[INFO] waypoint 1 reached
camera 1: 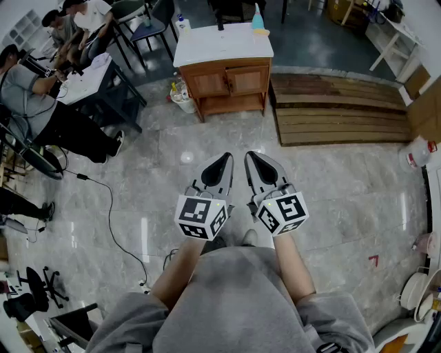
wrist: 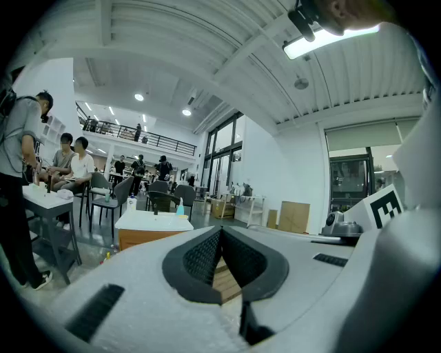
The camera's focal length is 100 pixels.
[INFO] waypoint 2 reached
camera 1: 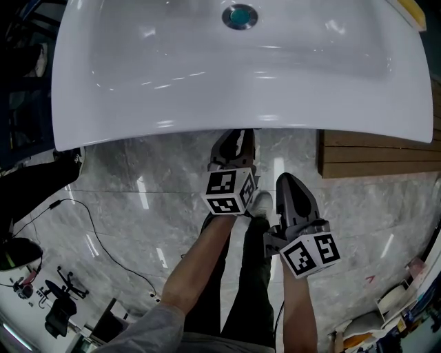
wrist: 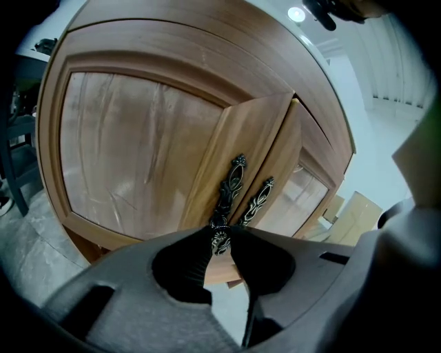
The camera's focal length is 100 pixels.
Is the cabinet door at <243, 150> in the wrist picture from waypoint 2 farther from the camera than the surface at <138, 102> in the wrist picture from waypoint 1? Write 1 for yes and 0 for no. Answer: 0
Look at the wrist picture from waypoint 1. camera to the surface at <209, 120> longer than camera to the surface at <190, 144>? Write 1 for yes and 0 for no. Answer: 0
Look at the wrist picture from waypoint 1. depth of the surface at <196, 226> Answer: 2.03 meters.
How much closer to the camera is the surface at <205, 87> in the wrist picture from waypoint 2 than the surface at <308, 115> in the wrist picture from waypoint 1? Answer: 1.64 meters.
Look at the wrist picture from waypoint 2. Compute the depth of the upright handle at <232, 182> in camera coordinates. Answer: 0.10 meters.
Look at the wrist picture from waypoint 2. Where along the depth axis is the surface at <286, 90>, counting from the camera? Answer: 0.08 meters.
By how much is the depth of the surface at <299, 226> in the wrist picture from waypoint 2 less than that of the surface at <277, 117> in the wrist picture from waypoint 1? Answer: 1.93 meters.
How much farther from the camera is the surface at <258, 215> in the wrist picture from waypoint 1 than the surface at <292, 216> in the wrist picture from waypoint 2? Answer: 2.10 meters.
